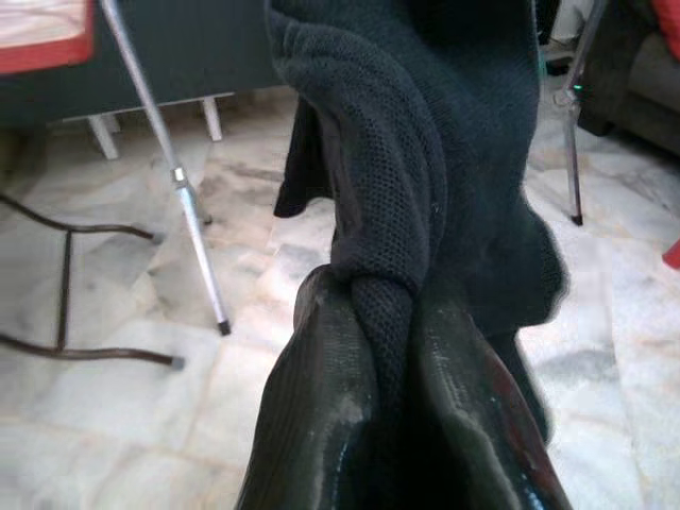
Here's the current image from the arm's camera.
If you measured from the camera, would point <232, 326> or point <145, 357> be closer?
Point <145, 357>

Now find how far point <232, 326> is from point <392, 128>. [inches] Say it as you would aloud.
Thirty-nine inches

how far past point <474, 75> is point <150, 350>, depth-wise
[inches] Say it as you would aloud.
Thirty-four inches

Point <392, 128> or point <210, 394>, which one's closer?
Point <392, 128>

